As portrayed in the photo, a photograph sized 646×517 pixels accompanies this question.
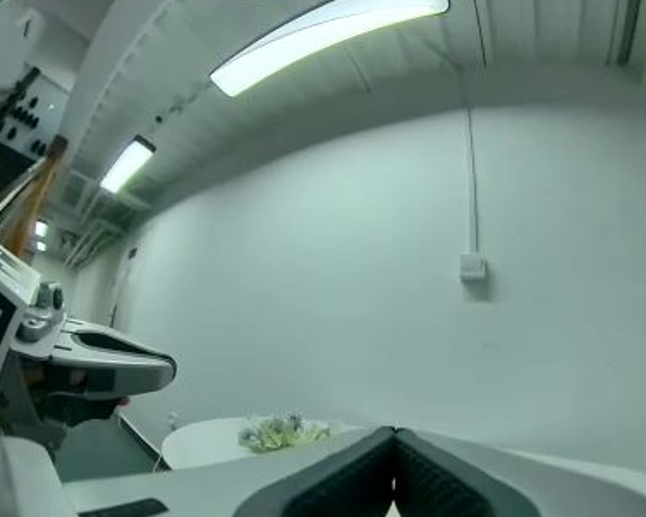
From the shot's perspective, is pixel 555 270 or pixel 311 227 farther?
pixel 311 227

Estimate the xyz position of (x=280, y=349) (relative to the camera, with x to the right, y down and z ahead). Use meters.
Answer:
(-0.186, 0.372, 1.060)

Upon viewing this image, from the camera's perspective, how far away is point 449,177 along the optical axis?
89.5 centimetres

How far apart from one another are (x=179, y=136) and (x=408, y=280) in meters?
2.166

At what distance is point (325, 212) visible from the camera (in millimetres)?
1187

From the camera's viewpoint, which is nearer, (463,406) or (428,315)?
(463,406)

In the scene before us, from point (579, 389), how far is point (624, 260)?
16.50 inches

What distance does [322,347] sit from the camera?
94.4 cm

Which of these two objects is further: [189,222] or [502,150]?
[189,222]

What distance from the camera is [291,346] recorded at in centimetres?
103.3

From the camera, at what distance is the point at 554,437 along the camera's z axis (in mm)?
404

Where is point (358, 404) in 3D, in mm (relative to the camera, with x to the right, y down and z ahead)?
(101, 490, 783)

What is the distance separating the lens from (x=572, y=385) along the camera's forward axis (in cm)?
42.6

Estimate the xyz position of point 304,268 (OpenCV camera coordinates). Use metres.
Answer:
(-0.077, 0.043, 1.133)

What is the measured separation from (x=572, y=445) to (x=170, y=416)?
204.1 centimetres

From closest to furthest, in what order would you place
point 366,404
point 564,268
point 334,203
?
point 564,268, point 366,404, point 334,203

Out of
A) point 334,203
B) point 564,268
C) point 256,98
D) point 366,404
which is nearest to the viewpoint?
point 564,268

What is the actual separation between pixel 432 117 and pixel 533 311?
93.9cm

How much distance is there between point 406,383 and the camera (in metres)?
0.716

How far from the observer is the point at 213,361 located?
1.304 metres

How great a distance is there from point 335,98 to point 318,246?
3.281 ft

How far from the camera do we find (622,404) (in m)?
0.314

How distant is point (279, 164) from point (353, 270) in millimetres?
911
